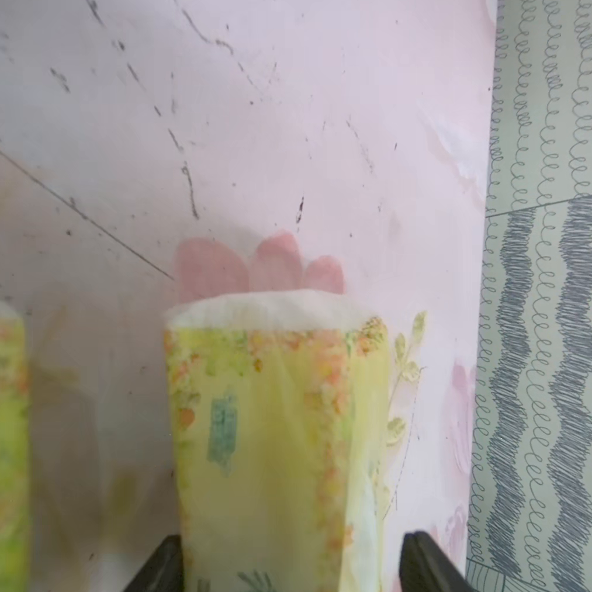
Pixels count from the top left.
tell me up or down in the wrist image to point at the yellow-green pack at [272, 416] up
By how much, and which way, is the yellow-green pack at [272, 416] off to the side of the gripper? Measure in mm. 5 mm left
